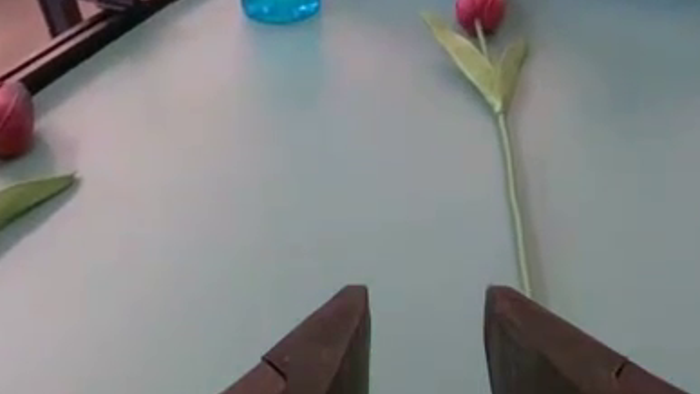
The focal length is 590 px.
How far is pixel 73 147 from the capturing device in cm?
33.9

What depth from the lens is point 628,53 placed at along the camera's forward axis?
1.293ft

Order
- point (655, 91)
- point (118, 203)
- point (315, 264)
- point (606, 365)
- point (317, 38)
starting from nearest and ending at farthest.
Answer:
point (606, 365) → point (315, 264) → point (118, 203) → point (655, 91) → point (317, 38)

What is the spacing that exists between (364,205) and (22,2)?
9.840ft

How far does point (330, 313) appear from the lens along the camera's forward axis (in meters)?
0.089

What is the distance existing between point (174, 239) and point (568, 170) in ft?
0.663

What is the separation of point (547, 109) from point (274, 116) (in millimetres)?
164

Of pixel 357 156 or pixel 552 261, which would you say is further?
pixel 357 156

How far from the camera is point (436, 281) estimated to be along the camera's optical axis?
0.828ft

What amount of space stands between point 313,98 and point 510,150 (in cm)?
12.7

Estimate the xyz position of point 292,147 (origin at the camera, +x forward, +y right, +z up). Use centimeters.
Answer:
(33.1, -3.2, 2.8)

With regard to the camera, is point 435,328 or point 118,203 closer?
point 435,328

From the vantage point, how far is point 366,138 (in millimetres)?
335

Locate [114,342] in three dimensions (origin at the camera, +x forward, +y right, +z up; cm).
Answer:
(23.6, -9.3, -5.8)

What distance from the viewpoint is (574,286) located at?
245mm

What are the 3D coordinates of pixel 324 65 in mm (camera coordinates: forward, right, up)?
(399, -16, 88)

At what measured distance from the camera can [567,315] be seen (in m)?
0.234

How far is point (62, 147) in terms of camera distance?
1.111 feet

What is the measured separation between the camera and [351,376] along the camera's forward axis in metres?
0.074

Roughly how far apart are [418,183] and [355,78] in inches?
4.45

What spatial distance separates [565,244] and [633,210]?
45 mm

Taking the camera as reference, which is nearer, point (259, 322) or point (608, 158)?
point (259, 322)

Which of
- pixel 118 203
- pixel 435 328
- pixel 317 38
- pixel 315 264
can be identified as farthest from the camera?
pixel 317 38
